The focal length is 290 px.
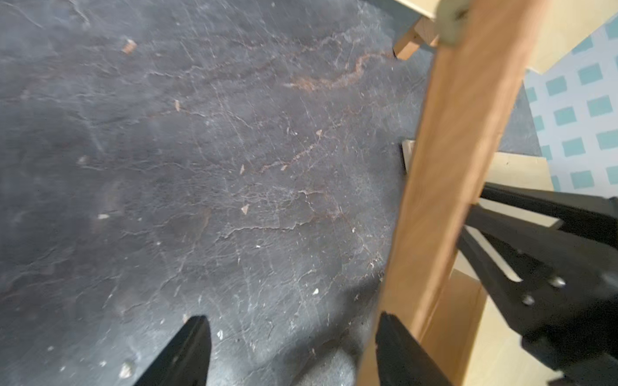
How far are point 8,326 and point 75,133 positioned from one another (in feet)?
0.259

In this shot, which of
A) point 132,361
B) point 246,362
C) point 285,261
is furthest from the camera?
point 285,261

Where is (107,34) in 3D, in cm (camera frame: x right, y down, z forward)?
(-10.9, -8.0, 14.5)

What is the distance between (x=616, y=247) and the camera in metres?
0.162

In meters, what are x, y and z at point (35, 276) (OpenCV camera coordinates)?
(-0.116, 0.033, 0.120)

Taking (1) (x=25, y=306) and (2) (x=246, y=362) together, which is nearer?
(1) (x=25, y=306)

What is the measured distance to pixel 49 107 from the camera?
0.419 feet

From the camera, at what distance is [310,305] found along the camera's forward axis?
8.06 inches

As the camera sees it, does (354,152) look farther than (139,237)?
Yes

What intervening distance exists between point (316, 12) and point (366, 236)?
0.612 ft

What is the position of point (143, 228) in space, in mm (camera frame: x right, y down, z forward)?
(-85, 16, 147)

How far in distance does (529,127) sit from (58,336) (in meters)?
0.693

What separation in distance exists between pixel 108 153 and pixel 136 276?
59 millimetres

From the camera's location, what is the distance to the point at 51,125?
0.127m

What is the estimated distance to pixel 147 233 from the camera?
5.82 inches

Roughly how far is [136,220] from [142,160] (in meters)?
0.029

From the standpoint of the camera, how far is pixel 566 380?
171 mm

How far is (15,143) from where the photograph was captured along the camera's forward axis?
0.390 ft

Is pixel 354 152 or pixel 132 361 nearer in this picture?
pixel 132 361

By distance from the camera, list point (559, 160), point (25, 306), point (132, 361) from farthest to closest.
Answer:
point (559, 160) → point (132, 361) → point (25, 306)

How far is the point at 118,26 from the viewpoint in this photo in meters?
0.149

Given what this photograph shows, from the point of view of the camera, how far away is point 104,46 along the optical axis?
0.144 metres
